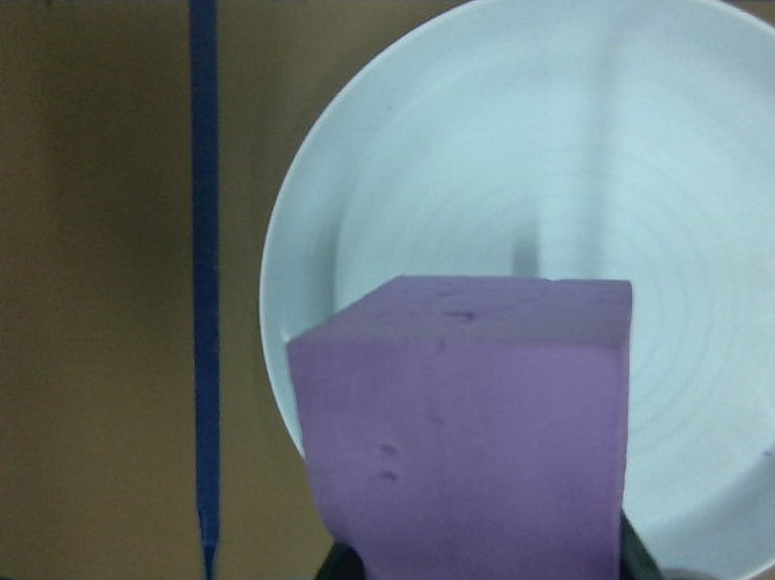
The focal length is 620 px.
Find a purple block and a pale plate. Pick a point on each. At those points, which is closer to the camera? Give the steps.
Purple block: pixel (463, 399), depth ≈ 10.9 cm
Pale plate: pixel (640, 135), depth ≈ 18.3 cm
Compare the depths: 10.9 < 18.3
Answer: purple block
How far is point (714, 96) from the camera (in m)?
0.17
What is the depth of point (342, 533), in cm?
12.5
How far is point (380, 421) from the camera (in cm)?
11.4
